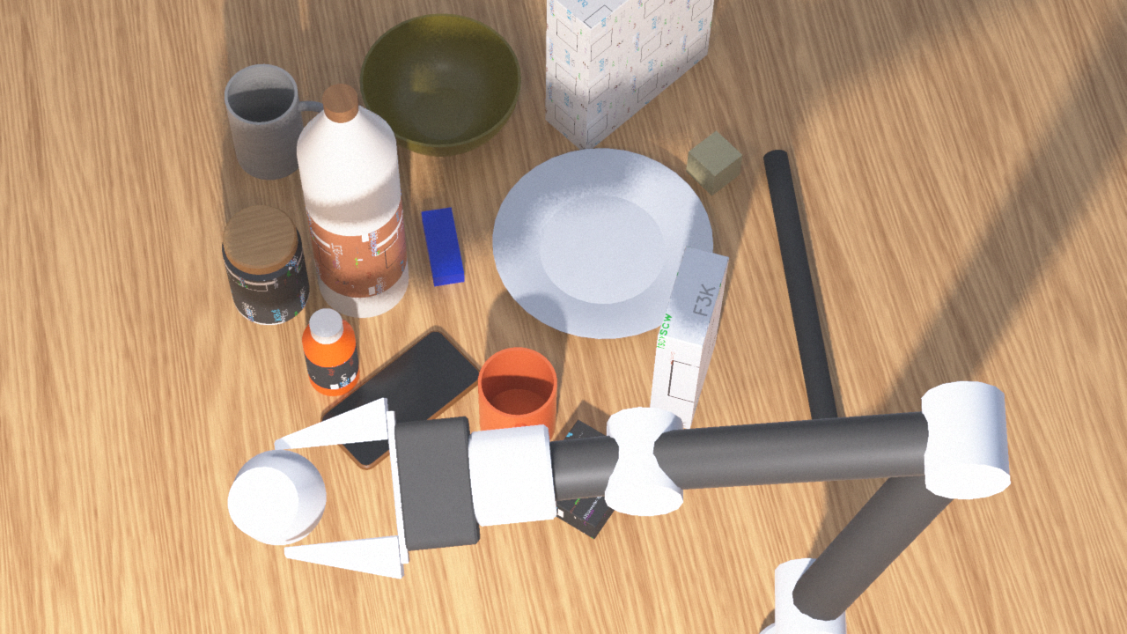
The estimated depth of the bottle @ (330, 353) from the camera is 2.0 m.
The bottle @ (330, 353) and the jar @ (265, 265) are 0.1 m apart.
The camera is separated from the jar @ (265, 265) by 2.0 m.
